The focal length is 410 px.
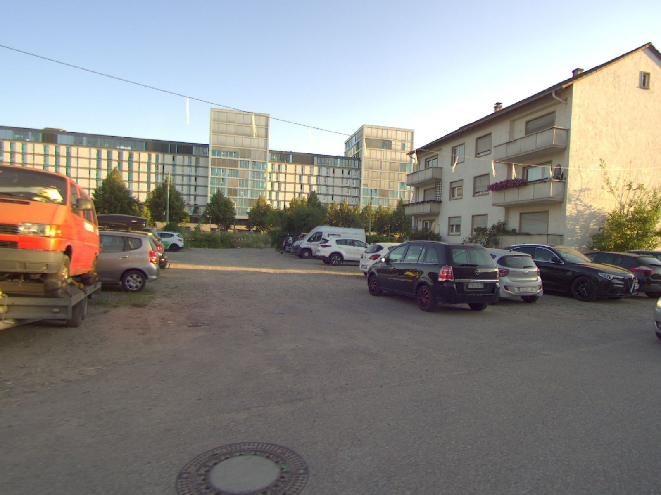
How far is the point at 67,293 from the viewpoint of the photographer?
5.62 meters

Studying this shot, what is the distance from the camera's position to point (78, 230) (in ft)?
22.6

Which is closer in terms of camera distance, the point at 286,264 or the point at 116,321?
the point at 116,321

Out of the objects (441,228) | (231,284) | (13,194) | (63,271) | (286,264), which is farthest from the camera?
(441,228)

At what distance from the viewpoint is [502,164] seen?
1063 inches

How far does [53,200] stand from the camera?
18.6 ft

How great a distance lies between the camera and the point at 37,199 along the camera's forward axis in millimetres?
5511

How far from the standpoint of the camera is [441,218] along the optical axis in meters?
34.2

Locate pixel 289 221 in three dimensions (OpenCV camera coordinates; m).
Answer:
(-4.08, -2.47, 40.51)

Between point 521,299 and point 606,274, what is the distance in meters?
2.65

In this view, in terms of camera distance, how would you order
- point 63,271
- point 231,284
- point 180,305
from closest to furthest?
1. point 63,271
2. point 180,305
3. point 231,284

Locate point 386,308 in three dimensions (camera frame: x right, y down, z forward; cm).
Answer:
(129, 134, 930)

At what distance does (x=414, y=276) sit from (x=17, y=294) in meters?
7.59

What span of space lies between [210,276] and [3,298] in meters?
8.65

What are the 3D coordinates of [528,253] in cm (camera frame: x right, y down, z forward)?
(574, 17, 1180)

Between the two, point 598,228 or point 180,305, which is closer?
point 180,305

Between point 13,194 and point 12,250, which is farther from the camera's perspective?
point 13,194

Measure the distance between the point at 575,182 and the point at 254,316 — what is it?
21.2 meters

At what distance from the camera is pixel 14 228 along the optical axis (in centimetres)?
516

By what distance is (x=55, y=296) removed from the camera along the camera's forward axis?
211 inches

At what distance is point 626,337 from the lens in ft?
24.1

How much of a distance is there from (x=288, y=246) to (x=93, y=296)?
68.3 feet

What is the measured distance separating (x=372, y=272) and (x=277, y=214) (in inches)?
1172
